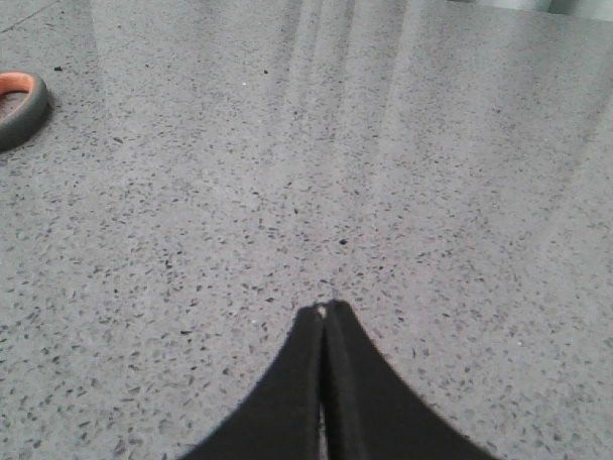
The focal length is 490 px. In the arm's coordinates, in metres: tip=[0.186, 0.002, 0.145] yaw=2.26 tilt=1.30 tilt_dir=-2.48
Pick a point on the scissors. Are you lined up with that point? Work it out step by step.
Scissors: pixel (23, 121)
Going straight down, the gripper lands at: (320, 433)
Offset right in the picture ≈ -0.142 m
Offset up in the picture ≈ 0.145 m
Picture right, in the arm's axes = (cos(yaw), sin(yaw)) = (cos(2.26), sin(2.26)) = (-0.636, 0.772)
Picture up, in the arm's axes = (-sin(yaw), cos(yaw)) = (-0.772, -0.636)
Move = offset right · picture right + offset up · picture up = -0.142 · (-0.636, 0.772) + 0.145 · (-0.772, -0.636) = (-0.022, -0.202) m
Target = tip + move = (0.186, 0.002) + (-0.022, -0.202) = (0.164, -0.200) m
Length of the move = √((-0.022)² + (-0.202)²) = 0.203 m
Lined up (within 0.02 m)? 0.203 ≥ 0.02, so no
